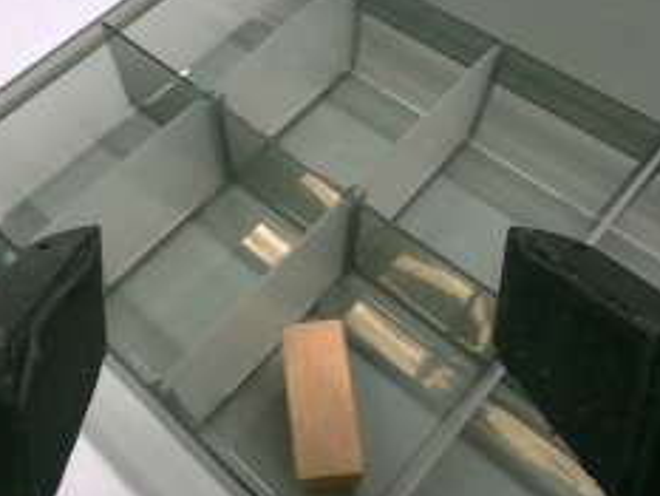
<question>For my lab report, what is the width of the small wooden block at (321, 401)? (Unit: mm)</question>
<answer>15 mm</answer>
<question>How far off is the small wooden block at (321, 401) from whoever took this picture?
A: 289 mm
B: 139 mm
C: 67 mm
D: 32 mm</question>
<answer>B</answer>
